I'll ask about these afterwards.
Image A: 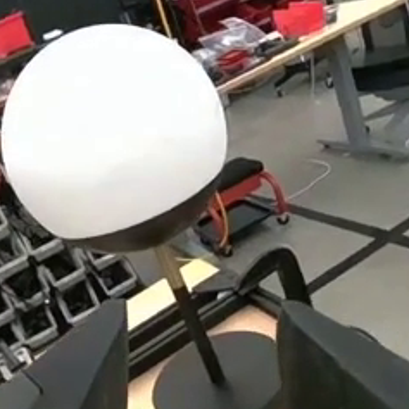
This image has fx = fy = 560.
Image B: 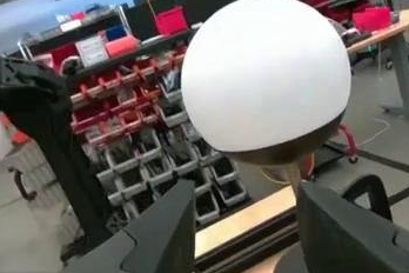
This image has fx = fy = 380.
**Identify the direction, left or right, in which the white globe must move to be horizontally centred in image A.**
Right.

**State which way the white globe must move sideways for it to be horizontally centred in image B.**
Left.

